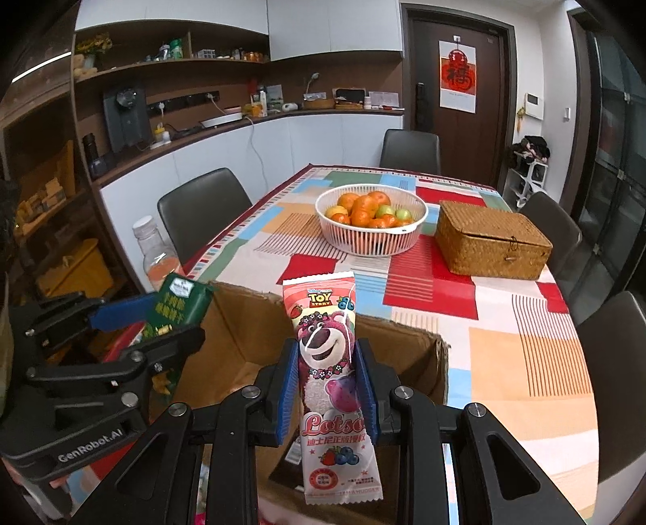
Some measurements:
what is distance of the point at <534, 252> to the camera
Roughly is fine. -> Close to 38 cm.
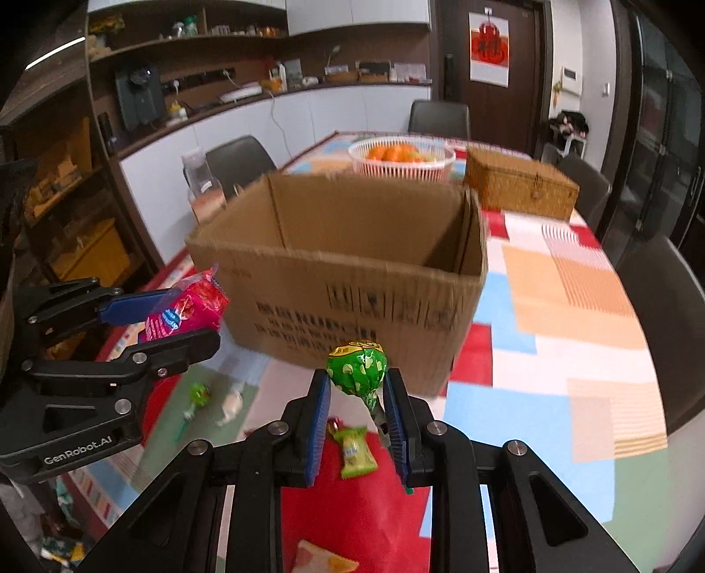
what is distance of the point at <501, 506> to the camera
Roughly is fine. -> Close to 5 cm.
